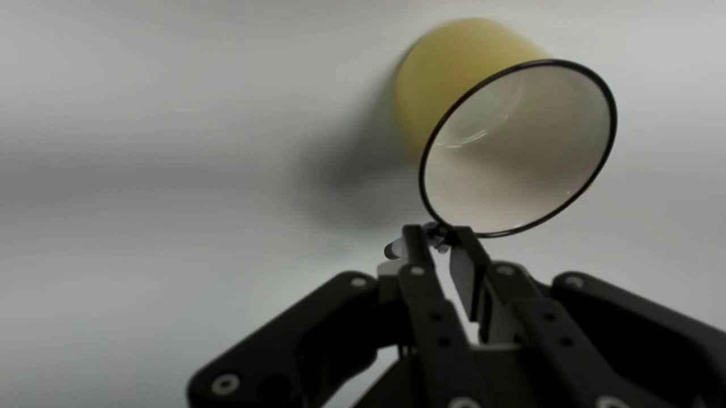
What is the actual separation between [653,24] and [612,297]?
23.7cm

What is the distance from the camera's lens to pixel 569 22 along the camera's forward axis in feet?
0.831

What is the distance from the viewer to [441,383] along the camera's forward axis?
0.074 metres

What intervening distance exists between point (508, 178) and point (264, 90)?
0.509 feet

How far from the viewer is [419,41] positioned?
0.805 feet

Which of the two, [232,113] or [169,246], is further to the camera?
[169,246]

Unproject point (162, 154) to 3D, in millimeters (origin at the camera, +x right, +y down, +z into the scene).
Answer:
(-128, -33, 263)

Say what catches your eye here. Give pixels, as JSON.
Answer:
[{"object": "pen", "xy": [395, 250]}]

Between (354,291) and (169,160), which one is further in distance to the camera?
(169,160)

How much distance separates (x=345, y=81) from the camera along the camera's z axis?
25.3 centimetres

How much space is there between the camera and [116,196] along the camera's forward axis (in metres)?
0.277

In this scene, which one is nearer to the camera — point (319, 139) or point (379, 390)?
point (379, 390)

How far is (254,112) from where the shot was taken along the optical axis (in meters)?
0.256

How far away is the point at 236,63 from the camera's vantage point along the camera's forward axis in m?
0.235

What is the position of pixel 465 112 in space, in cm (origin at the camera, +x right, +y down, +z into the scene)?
(6.6, -6.1, 27.2)

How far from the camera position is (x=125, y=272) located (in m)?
0.321

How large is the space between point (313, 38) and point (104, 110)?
0.127 m

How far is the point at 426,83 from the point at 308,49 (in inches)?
2.89
